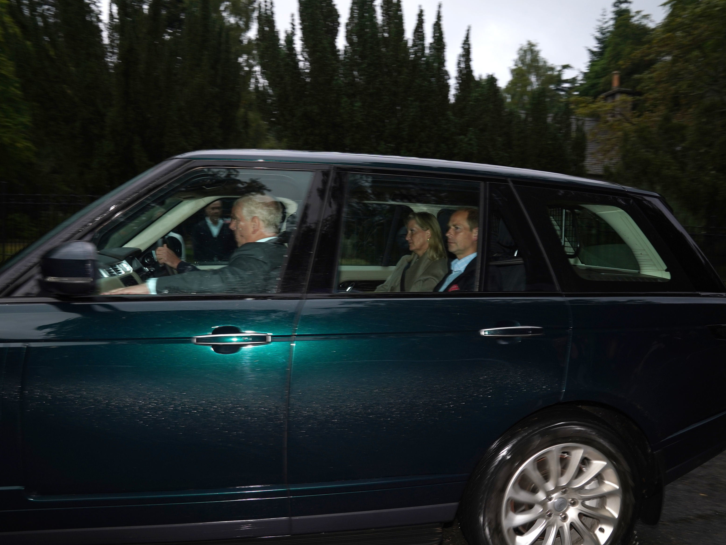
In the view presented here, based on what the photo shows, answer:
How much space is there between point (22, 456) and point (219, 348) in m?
0.76

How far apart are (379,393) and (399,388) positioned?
0.27ft

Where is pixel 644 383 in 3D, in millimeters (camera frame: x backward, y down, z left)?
(-2864, 487, -1235)

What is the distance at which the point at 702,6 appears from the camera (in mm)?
20902

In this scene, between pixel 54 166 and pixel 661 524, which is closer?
pixel 661 524

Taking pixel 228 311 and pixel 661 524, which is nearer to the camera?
pixel 228 311

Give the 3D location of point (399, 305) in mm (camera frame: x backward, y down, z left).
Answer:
(-2606, 132, -146)

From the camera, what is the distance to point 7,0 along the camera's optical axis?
19225 mm

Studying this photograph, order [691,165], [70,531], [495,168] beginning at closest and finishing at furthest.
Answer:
[70,531] → [495,168] → [691,165]

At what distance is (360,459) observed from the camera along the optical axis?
252cm

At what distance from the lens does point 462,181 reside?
9.27 ft

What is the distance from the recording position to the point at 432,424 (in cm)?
257

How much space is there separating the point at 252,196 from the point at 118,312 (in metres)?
0.71

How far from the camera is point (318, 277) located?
2562 mm

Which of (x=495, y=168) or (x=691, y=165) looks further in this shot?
(x=691, y=165)

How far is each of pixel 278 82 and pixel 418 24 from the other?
4.59 metres

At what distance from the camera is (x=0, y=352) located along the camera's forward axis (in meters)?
2.26

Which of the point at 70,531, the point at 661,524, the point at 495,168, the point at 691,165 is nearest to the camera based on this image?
the point at 70,531

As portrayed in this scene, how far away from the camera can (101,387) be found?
230cm

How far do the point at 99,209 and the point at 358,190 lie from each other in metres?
1.01

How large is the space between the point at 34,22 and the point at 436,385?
20262mm

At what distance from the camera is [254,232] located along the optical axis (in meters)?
2.69

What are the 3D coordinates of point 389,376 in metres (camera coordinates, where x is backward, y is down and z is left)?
(-2.51, 0.40, -0.10)
